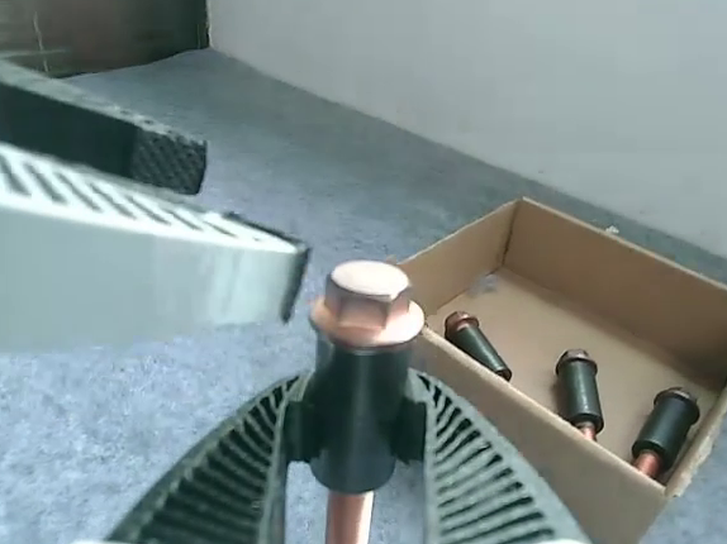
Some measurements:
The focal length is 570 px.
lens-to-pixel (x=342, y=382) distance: 106 millimeters
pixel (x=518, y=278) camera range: 365 millimeters
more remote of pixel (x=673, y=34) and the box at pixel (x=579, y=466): pixel (x=673, y=34)
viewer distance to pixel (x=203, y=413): 268 millimeters
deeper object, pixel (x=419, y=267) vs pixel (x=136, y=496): pixel (x=419, y=267)
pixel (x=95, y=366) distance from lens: 288 millimeters
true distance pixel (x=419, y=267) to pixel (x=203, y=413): 130 millimeters
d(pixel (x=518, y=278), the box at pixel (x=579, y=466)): 169 millimeters
